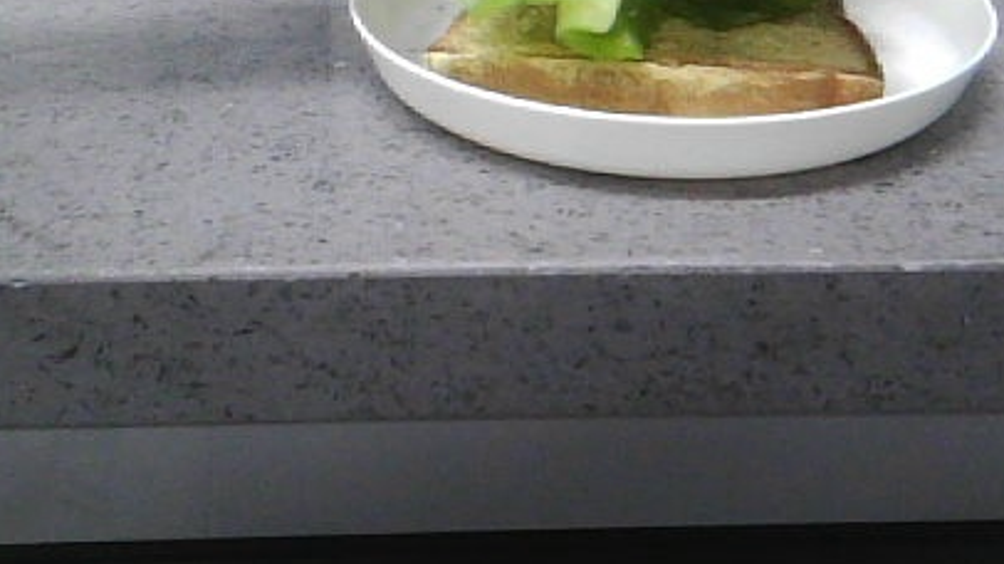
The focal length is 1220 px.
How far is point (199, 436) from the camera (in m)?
0.298
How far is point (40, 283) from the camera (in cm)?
25.9
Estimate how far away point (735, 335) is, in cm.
26.7
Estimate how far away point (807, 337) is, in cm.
26.9
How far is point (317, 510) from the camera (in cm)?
30.9
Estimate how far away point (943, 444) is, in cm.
30.8
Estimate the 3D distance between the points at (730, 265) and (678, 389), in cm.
3.2
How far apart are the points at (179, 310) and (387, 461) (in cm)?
7.2
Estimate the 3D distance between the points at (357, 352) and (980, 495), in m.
0.168
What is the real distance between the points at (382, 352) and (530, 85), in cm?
8.1
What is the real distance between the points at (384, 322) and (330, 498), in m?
0.069
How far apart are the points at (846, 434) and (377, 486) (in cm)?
11.9
